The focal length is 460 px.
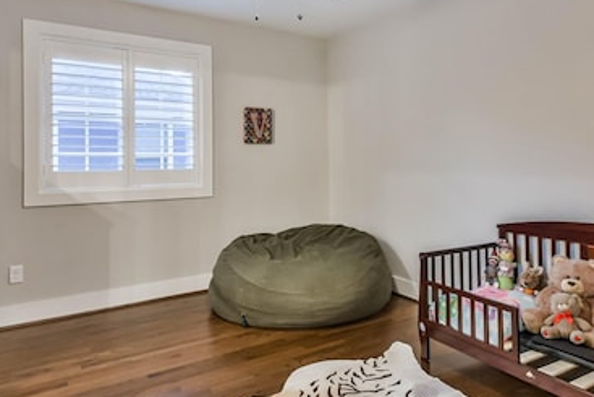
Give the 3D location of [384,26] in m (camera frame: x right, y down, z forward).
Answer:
(0.79, -1.54, 3.96)

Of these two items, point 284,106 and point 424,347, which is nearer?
point 424,347

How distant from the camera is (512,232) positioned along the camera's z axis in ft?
9.56

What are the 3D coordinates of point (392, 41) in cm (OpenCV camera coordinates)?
(84, -138, 388)

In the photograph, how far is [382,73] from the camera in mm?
4024

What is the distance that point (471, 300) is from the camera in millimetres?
2430

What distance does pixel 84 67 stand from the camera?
361 centimetres

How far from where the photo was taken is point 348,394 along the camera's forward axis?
7.71 ft

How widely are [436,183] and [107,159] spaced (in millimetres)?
2617

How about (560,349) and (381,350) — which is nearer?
(560,349)

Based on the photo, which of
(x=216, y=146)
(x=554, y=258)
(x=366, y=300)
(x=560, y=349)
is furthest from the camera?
(x=216, y=146)

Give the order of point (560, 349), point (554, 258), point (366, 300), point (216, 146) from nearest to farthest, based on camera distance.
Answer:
point (560, 349), point (554, 258), point (366, 300), point (216, 146)

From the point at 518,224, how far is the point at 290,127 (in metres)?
2.44

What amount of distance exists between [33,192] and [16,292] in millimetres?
730

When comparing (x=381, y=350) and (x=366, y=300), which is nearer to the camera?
(x=381, y=350)

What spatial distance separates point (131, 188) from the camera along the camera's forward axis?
12.6ft

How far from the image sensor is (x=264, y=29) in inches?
172

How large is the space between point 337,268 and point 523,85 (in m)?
1.80

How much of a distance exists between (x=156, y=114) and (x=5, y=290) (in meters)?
1.69

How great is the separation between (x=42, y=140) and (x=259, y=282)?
1.91 m

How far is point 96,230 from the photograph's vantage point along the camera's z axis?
12.3 feet

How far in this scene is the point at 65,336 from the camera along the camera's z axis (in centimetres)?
330

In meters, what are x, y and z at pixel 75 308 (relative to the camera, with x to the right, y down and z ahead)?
(-1.68, 0.83, 3.70)
